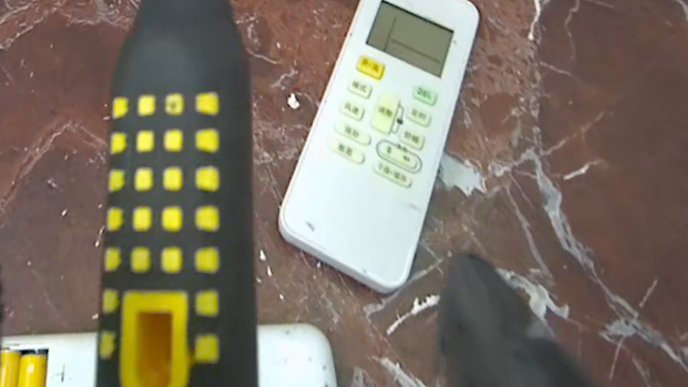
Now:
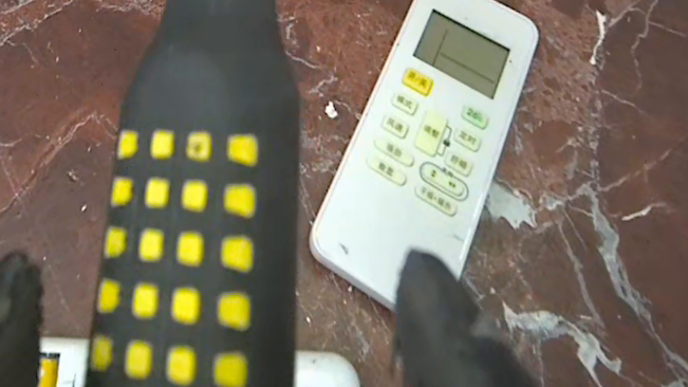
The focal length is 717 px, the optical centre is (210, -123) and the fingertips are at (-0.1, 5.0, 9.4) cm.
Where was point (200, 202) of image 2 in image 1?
[178, 145]
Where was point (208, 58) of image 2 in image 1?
[177, 38]
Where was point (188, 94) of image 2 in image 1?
[162, 67]
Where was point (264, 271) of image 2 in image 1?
[228, 189]
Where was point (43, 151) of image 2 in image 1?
[22, 163]
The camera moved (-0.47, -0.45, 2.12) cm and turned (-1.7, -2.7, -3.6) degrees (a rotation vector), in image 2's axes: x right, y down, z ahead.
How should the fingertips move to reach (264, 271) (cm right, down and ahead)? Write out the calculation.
Match in image 1: (228, 189)
Lens distortion: small
With the camera's turn undone = (228, 189) rotated by (1.7, 2.7, 3.6) degrees = (243, 166)
Shift in y = 166 - 271 = -105 px
Pixels from centre = 166 - (-123) = 289 px
Depth = (focal length · move down - pixels from centre · move ahead) / shift = (717 · (-0.45) - 289 · 2.12) / (-105) = (-322.65 - 612.68) / (-105) = -935.33 / (-105) = 8.9 cm
Right of the camera ≈ 0.7 cm
Down from the camera ≈ 4.6 cm
Offset = (right, down, depth) - fingertips = (0.7, 4.6, 8.9) - (-0.1, 5.0, 9.4) = (0.8, -0.4, -0.5) cm
Is that point where the fingertips would close? yes
